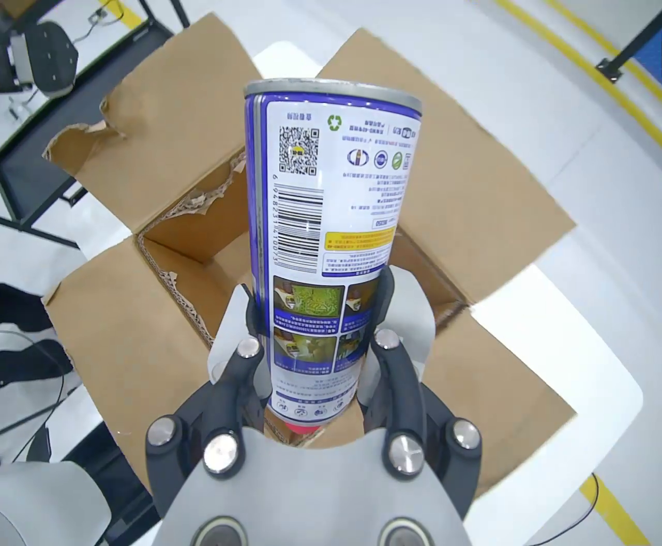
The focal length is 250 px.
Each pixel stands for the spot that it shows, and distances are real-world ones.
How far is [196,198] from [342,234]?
283mm

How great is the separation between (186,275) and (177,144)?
0.155 m

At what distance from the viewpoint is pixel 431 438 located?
0.234 feet

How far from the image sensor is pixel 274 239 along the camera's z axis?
8.4 cm

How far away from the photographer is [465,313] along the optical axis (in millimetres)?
253

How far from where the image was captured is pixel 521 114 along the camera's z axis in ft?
3.780

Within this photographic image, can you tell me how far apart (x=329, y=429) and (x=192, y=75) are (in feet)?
1.299

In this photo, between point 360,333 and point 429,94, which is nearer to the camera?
point 360,333

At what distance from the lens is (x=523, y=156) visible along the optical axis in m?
1.109

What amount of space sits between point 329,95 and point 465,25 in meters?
1.931

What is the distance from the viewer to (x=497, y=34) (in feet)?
4.090

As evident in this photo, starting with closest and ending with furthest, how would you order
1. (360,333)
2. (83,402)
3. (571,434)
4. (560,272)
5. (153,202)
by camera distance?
1. (360,333)
2. (153,202)
3. (571,434)
4. (83,402)
5. (560,272)

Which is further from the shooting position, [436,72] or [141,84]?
[436,72]

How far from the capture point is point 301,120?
0.065m

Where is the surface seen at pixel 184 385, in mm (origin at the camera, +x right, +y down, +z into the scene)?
(-142, 110, 242)

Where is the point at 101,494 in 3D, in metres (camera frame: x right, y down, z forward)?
(-0.412, 0.399, 0.409)

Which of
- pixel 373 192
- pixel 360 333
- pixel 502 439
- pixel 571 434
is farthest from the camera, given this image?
pixel 571 434

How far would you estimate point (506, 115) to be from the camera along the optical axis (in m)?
1.151

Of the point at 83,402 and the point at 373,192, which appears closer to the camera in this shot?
the point at 373,192

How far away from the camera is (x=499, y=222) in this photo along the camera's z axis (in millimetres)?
242

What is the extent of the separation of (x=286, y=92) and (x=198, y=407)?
9.4 centimetres

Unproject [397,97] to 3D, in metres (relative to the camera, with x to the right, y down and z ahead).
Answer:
(0.020, -0.050, 0.069)

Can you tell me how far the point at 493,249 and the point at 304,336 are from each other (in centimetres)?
23.2
